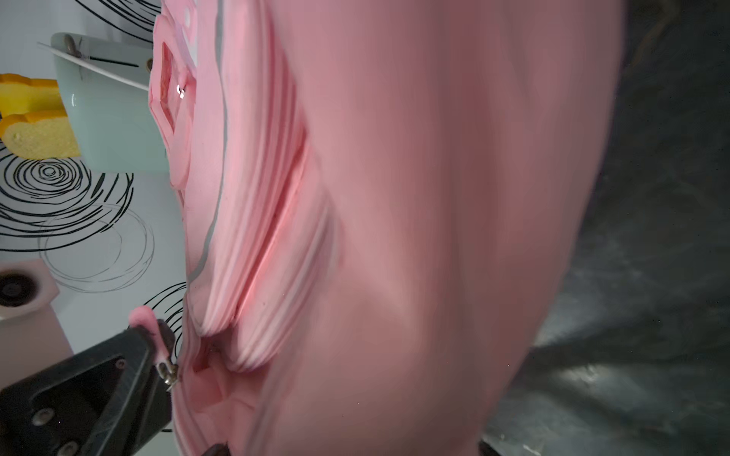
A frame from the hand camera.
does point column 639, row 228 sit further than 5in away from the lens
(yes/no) No
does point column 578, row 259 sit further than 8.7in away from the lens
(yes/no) No
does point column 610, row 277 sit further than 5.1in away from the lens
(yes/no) No
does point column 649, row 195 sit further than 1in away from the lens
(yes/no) Yes
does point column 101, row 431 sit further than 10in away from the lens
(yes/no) No
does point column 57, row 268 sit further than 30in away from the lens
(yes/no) No
